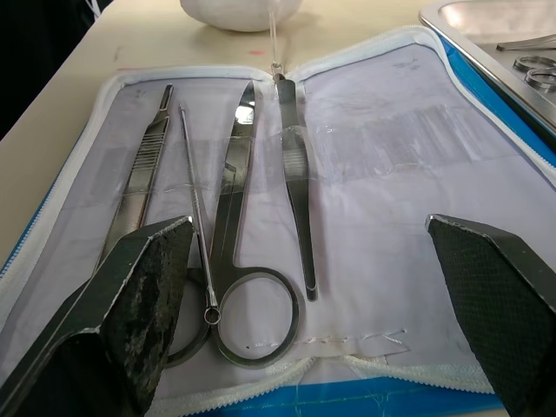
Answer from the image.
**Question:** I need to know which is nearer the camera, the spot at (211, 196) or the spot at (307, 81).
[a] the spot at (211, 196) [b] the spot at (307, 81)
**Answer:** [a] the spot at (211, 196)

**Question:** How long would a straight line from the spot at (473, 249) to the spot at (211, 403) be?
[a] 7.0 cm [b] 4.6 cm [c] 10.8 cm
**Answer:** [a] 7.0 cm

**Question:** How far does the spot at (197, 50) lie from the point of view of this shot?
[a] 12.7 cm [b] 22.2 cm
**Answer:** [b] 22.2 cm

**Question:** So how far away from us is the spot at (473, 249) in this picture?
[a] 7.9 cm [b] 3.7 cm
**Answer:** [a] 7.9 cm

